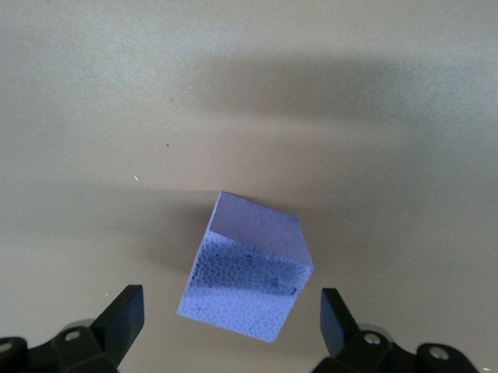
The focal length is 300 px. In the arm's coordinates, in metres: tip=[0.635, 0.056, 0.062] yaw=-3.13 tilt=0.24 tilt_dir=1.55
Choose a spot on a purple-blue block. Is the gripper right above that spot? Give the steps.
Purple-blue block: pixel (253, 266)
Where the gripper would land: (232, 298)
Gap right in the image ≈ 0.012 m
Gap up in the image ≈ 0.021 m
Image right, in the arm's axes = (cos(yaw), sin(yaw)) = (cos(-3.13), sin(-3.13)) = (-1.000, -0.012)
Image up, in the arm's axes = (-sin(yaw), cos(yaw)) = (0.012, -1.000)
Move = gap right × image right + gap up × image up = 0.012 × (-1.000, -0.012) + 0.021 × (0.012, -1.000) = (-0.012, -0.021) m
Goal = tip + move = (0.635, 0.056) + (-0.012, -0.021) = (0.623, 0.035) m
Length of the move = √((-0.012)² + (-0.021)²) = 0.024 m
Lined up (within 0.02 m)? 0.024 ≥ 0.02, so no
